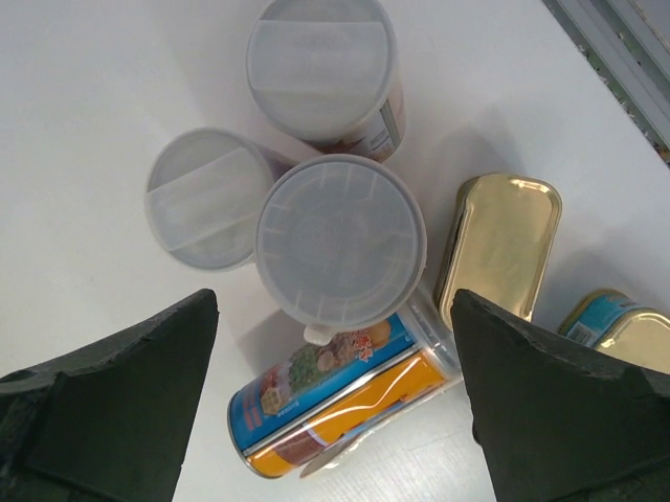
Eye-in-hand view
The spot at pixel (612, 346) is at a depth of 0.219m.
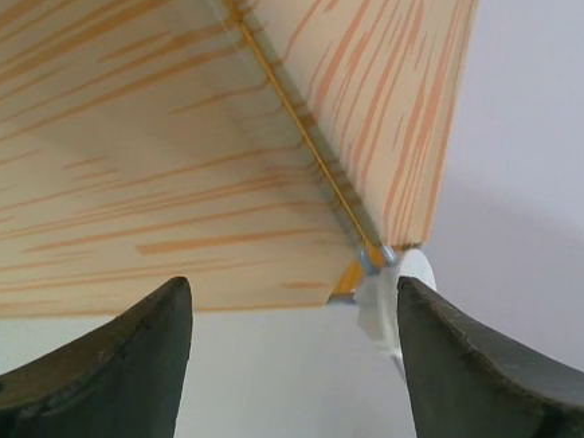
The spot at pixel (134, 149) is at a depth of 0.160m.
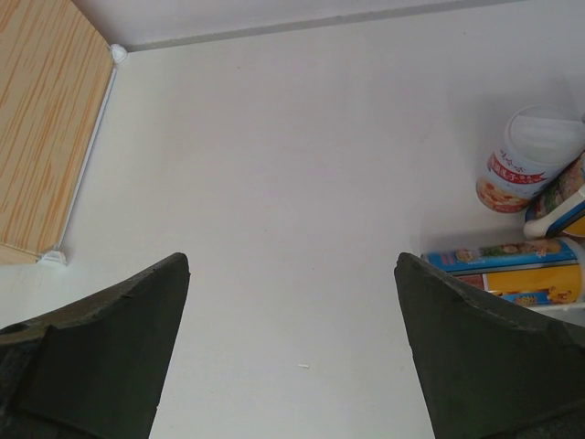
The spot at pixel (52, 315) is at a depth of 0.085m.
